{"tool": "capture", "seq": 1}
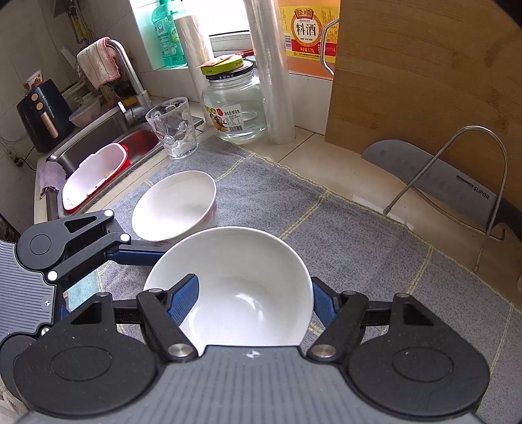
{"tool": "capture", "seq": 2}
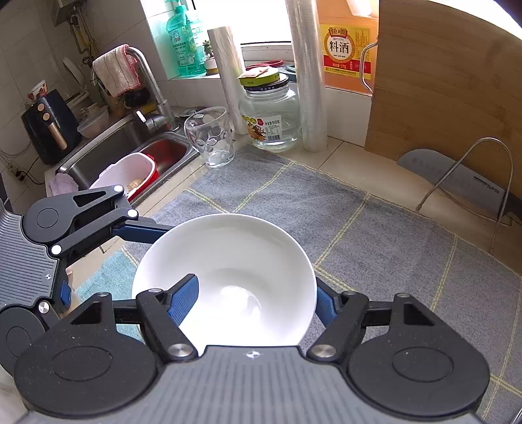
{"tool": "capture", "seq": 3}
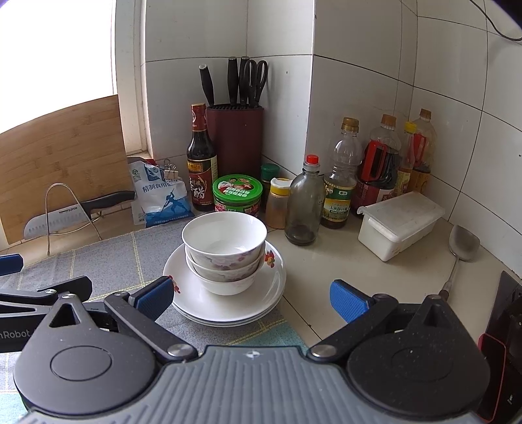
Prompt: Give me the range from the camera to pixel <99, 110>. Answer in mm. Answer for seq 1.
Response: 837

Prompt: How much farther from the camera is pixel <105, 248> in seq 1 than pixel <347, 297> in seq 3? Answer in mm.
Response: 52

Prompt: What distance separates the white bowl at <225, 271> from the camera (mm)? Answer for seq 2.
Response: 152

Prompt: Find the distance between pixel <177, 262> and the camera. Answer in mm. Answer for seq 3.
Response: 351

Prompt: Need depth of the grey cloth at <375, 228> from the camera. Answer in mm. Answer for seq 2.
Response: 289

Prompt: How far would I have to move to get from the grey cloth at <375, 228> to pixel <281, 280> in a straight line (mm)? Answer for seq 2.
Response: 211

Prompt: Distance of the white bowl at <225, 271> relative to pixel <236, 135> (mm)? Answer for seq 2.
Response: 433

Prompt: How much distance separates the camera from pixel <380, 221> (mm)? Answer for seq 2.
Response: 296

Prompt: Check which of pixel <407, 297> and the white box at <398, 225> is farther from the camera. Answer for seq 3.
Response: white box at <398, 225>

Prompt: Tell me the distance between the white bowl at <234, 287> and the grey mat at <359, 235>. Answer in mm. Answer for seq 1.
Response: 167

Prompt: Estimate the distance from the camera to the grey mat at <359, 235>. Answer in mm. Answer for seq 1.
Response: 255

